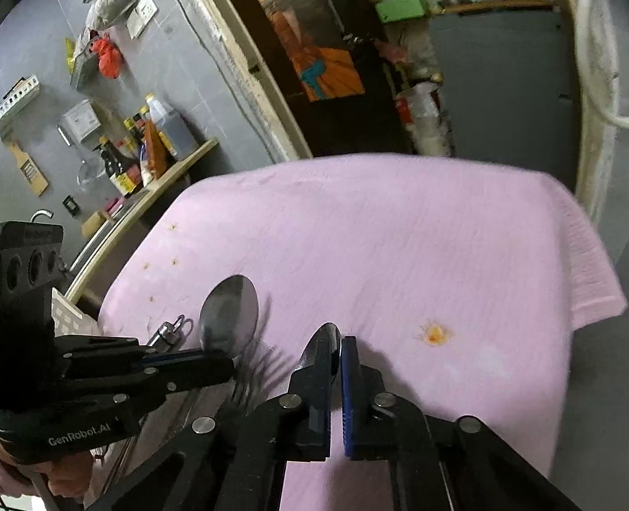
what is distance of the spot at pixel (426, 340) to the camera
Somewhere near 108 mm.
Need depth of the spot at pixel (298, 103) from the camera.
Maybe 659 mm.
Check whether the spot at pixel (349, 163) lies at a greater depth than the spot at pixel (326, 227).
Yes.
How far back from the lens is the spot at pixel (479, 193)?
149 mm from the camera.
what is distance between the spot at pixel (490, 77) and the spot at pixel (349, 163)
My estimate is 682 mm.
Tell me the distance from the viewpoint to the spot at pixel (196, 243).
About 260 mm from the camera.
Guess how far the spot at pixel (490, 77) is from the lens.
I'd say 531 mm.
